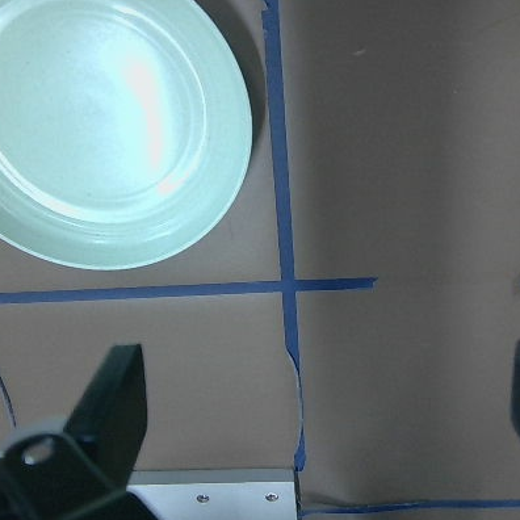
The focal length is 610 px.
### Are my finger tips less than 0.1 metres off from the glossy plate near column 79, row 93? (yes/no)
No.

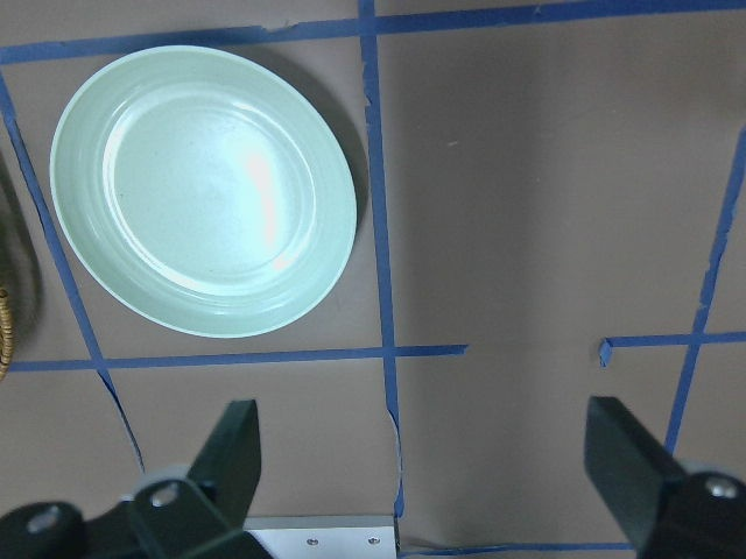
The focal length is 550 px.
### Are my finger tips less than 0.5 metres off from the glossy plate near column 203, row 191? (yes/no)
Yes.

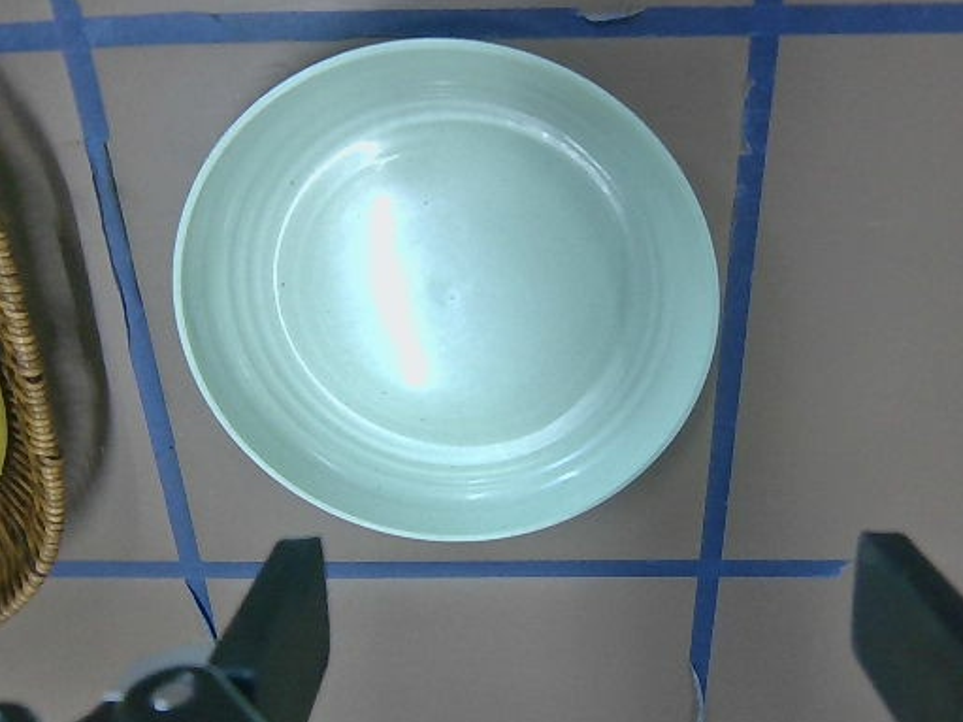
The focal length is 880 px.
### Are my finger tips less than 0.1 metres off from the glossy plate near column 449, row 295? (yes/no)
No.

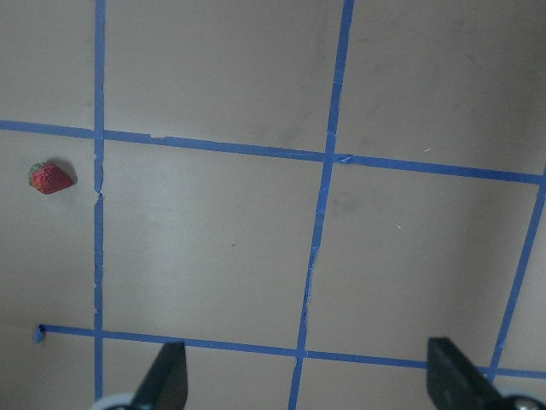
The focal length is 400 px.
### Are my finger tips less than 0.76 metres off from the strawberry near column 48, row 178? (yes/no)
Yes.

